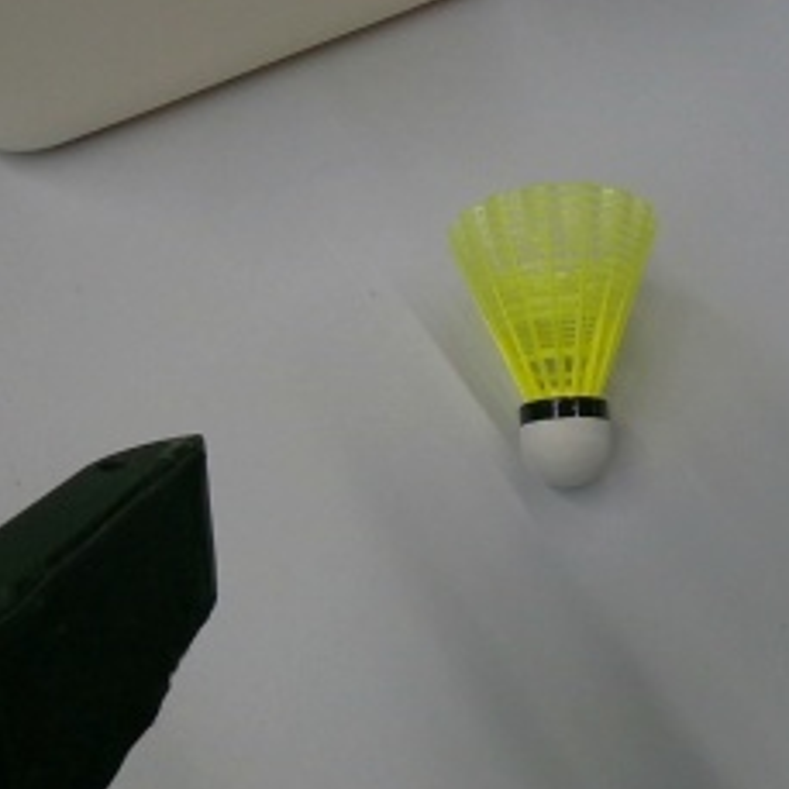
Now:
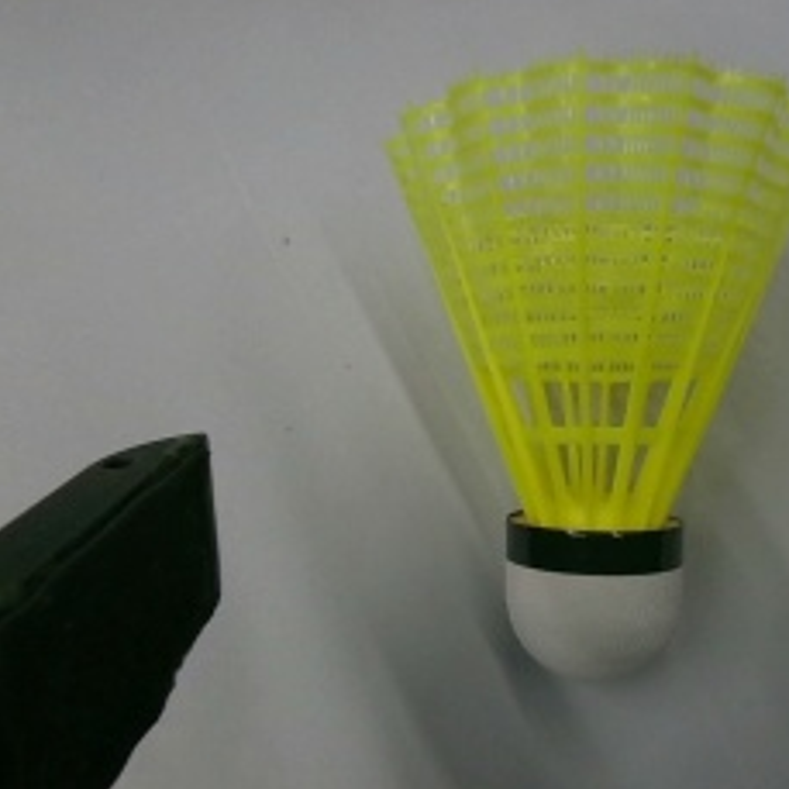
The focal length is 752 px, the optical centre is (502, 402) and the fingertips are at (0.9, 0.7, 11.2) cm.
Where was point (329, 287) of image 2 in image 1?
[403, 317]
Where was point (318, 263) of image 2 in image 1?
[394, 305]
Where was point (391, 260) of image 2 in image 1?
[438, 301]
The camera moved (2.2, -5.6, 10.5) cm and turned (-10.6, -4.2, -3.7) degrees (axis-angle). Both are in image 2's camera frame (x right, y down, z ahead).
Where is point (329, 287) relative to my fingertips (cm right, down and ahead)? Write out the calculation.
In image 1: (403, 317)
Lens distortion: small
Corrected for the turn = (403, 317) rotated by (10.6, 4.2, 3.7) degrees = (466, 168)
Parallax in x = 466 − 329 = 137 px
Pixels from centre = 466 − 502 = -36 px
Depth = (focal length × move right − pixels from centre × move ahead) / parallax = (752 × 2.2 − (-36) × 10.5) / 137 = (1654.4 − (-378)) / 137 = 2032.4 / 137 = 14.8 cm
Right of the camera = (x − centre x) × depth / focal length = (329 − 502) × 14.8 / 752 = -3.4 cm
Down from the camera = (y − centre y) × depth / focal length = (287 − 402) × 14.8 / 752 = -2.3 cm
From the fingertips = (right, down, depth) − fingertips = (-3.4, -2.3, 14.8) − (0.9, 0.7, 11.2) = (-4.3, -3.0, 3.6) cm
If I closed now, would that point be between the fingertips? no
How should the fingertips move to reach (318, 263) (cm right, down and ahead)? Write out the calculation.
In image 1: (394, 305)
Lens distortion: small
Corrected for the turn = (394, 305) rotated by (10.6, 4.2, 3.7) degrees = (458, 154)
Parallax in x = 458 − 318 = 140 px
Pixels from centre = 458 − 502 = -44 px
Depth = (focal length × move right − pixels from centre × move ahead) / parallax = (752 × 2.2 − (-44) × 10.5) / 140 = (1654.4 − (-462)) / 140 = 2116.4 / 140 = 15.1 cm
Right of the camera = (x − centre x) × depth / focal length = (318 − 502) × 15.1 / 752 = -3.7 cm
Down from the camera = (y − centre y) × depth / focal length = (263 − 402) × 15.1 / 752 = -2.8 cm
From the fingertips = (right, down, depth) − fingertips = (-3.7, -2.8, 15.1) − (0.9, 0.7, 11.2) = (-4.6, -3.5, 3.9) cm
If I closed now, would that point be between the fingertips? no
